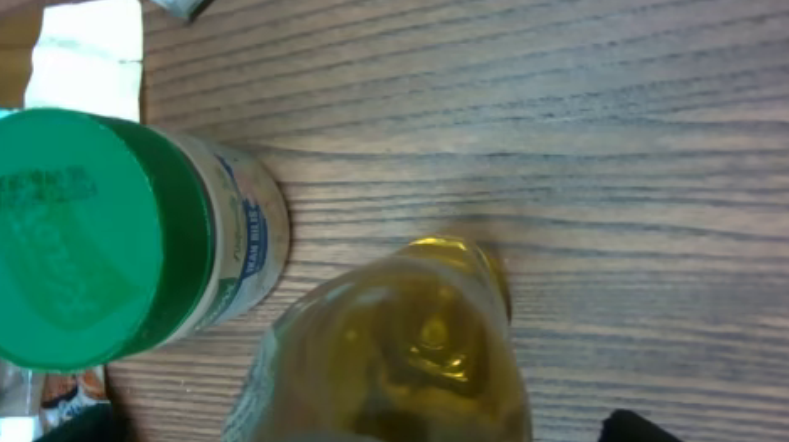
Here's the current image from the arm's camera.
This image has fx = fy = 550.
Query: Operator check: the green-lidded jar located at <115, 222> left or right of TCP?
(1) left (2) right
Result: 1
Query: Camera-to-green-lidded jar located at <115, 222> range?
(1) 7cm (2) 13cm
Result: 2
Query: Give me the fingertip distance to the bottle located at <384, 365>.
(1) 3cm (2) 5cm
Result: 1
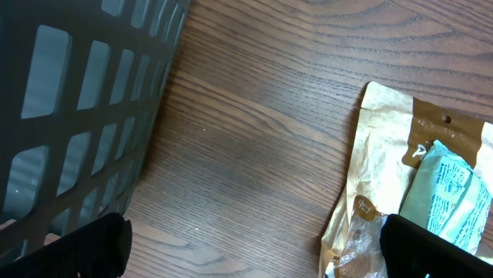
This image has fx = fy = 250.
Query: Operator check: the teal packet located at <447, 201> left or right of TCP?
(1) left (2) right
Result: 2
Query: Camera-to-teal packet located at <447, 201> range?
(1) 12cm (2) 19cm
Result: 2
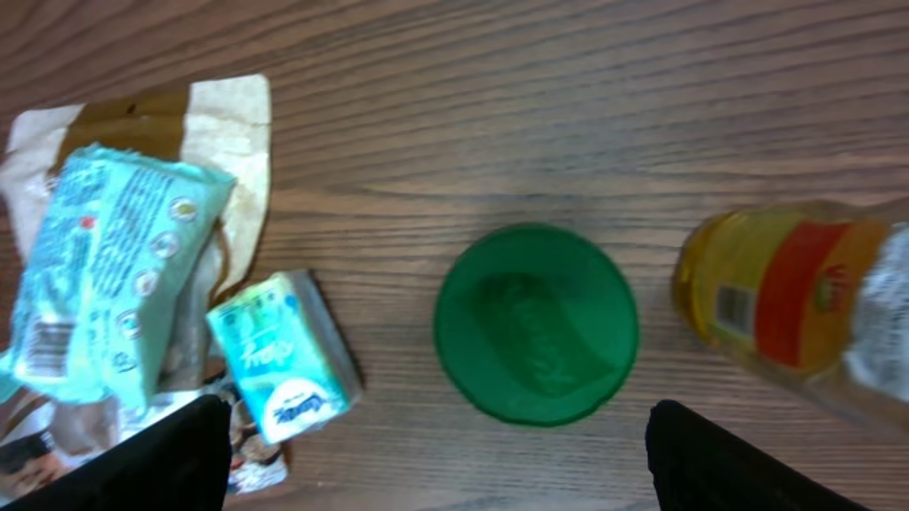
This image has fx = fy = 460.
Query: Operator check: the teal packet located at <273, 325> left or right of TCP?
(1) right (2) left
Result: 2
Query: Camera-to-teal packet located at <273, 325> range?
(1) 22cm (2) 32cm
Result: 1
